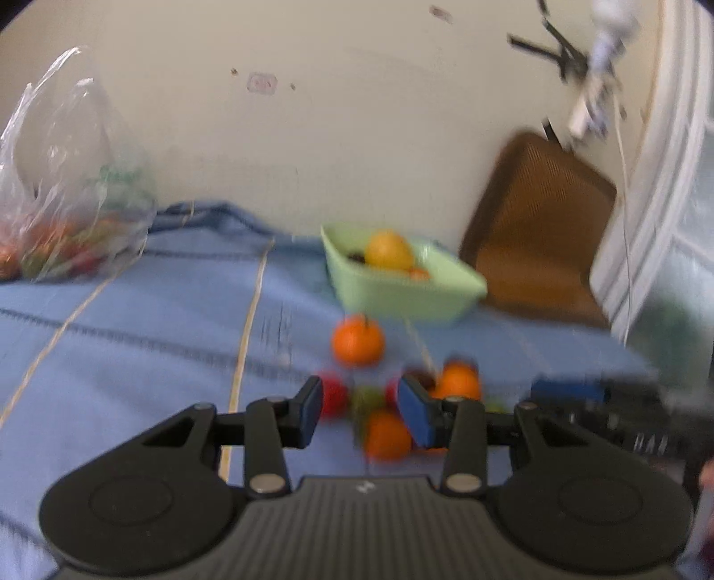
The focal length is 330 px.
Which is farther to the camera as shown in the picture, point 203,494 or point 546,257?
point 546,257

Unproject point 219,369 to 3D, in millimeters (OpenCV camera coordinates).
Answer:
(-99, 43, 209)

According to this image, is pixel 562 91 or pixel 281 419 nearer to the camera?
pixel 281 419

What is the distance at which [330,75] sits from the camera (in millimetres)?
337

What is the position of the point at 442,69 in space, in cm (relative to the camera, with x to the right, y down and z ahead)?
(10.4, -32.2, 35.8)

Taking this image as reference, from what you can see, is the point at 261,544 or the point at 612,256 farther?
the point at 612,256

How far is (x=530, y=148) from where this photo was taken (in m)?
0.417

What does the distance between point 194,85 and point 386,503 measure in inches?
17.47

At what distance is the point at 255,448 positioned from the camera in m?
0.071

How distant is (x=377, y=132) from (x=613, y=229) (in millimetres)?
583

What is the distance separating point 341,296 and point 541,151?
0.387 meters

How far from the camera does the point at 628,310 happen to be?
0.553m

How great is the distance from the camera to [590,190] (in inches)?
19.28

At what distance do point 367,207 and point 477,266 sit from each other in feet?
0.672

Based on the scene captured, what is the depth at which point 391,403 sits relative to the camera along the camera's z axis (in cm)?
20.5

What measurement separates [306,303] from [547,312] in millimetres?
380

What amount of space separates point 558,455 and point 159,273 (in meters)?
0.344

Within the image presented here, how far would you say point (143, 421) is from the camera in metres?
0.152

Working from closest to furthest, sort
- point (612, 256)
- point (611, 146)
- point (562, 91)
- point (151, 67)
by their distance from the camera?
1. point (151, 67)
2. point (562, 91)
3. point (611, 146)
4. point (612, 256)

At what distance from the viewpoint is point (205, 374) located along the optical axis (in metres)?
0.201

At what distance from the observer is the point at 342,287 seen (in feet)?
1.046

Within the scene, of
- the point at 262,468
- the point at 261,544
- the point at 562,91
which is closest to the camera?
the point at 261,544

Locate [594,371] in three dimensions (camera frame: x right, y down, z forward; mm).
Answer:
(298, 85, 353)
